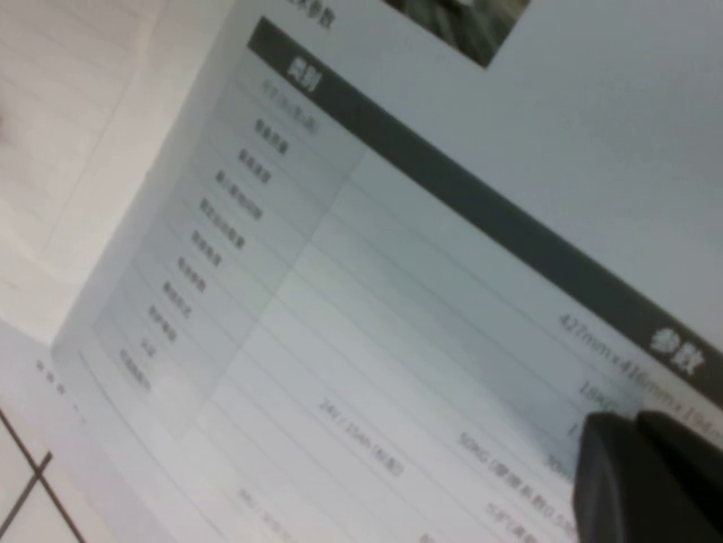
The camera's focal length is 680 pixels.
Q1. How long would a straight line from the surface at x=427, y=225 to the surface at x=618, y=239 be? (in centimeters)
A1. 3.7 cm

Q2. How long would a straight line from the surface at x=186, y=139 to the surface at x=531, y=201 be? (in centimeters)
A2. 9.0 cm

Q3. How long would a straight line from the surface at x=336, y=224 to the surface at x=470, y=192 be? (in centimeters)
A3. 3.2 cm

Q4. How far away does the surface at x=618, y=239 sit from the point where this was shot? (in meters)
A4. 0.124 m

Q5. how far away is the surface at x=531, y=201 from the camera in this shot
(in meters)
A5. 0.131 m

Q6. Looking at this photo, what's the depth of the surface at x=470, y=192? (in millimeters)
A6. 137 mm

